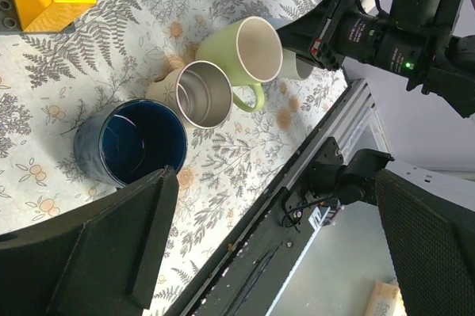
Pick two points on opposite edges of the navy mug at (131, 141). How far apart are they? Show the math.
Real size ~ 10.8 cm
Edges: (75, 157), (184, 127)
Size in pixels = sqrt((184 - 75)**2 + (157 - 127)**2) = 113 px
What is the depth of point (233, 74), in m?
0.416
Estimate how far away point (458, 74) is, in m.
0.355
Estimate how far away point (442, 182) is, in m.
0.500
